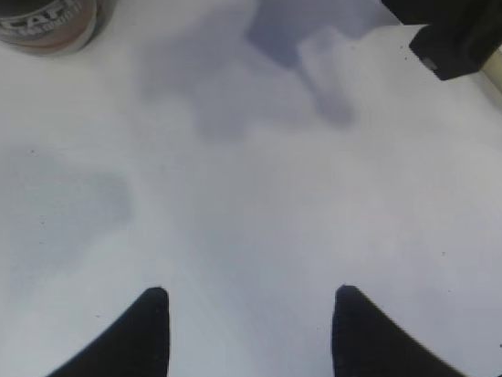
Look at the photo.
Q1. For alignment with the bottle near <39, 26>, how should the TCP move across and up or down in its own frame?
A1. Move the gripper 0.081 m to the left and 0.073 m up.

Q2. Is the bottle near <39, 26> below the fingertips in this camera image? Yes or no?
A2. No.

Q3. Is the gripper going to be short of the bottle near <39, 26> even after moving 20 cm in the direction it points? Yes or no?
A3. no

